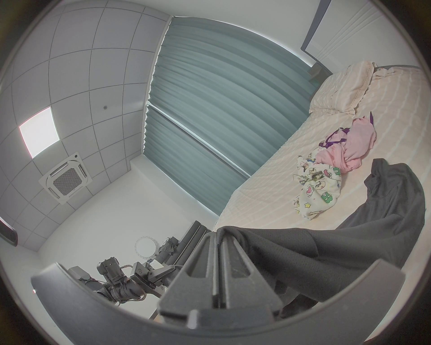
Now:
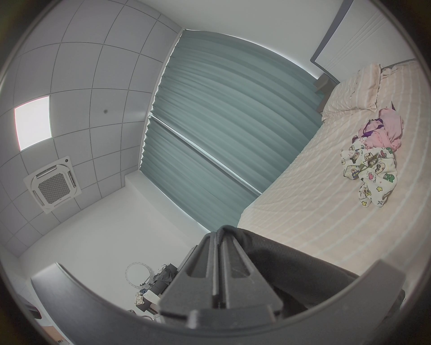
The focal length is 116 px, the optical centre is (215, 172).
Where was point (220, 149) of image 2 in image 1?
[214, 136]
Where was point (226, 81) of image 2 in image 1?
[216, 69]
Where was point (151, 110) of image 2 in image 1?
[149, 99]
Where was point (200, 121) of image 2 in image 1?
[193, 109]
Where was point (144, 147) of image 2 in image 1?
[145, 133]
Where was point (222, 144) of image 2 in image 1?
[215, 131]
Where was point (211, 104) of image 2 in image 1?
[203, 92]
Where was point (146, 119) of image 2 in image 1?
[144, 107]
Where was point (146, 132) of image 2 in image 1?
[146, 119]
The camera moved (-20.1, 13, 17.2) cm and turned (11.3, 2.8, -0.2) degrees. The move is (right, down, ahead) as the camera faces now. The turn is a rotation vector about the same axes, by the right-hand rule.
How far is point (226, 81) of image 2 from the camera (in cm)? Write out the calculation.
Match in image 1: (216, 69)
Lens distortion: too large to triangulate
Depth by eye ~ 136.6 cm
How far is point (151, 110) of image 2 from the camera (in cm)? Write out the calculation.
Match in image 1: (149, 99)
Lens distortion: too large to triangulate
Depth by eye ~ 203.6 cm
